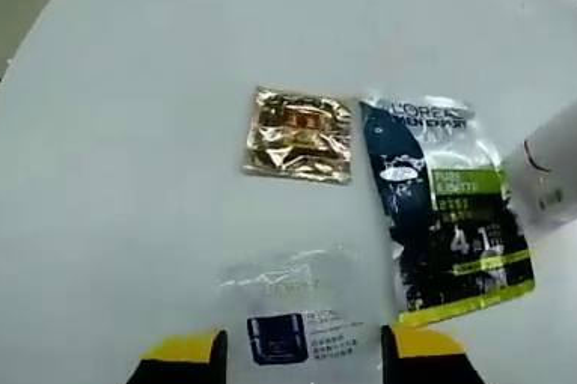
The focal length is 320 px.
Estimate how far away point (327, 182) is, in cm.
18.5
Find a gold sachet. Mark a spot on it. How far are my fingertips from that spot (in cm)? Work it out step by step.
Where the fingertips would meet: at (291, 307), depth ≈ 12.4 cm
Gold sachet: at (297, 133), depth ≈ 19.4 cm
Forward = object depth − fingertip depth = 19.4 − 12.4 = 7.0 cm
Right of the fingertips ≈ 0.2 cm
Down from the fingertips ≈ -8.2 cm
Straight-line distance = √(forward² + right² + down²) = √(7.0² + 0.2² + (-8.2)²) = 10.8 cm
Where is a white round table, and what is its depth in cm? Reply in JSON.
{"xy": [148, 45], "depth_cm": 20.6}
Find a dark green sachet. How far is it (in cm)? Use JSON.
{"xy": [443, 204], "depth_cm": 18.8}
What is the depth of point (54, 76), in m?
0.18
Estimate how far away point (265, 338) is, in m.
0.15
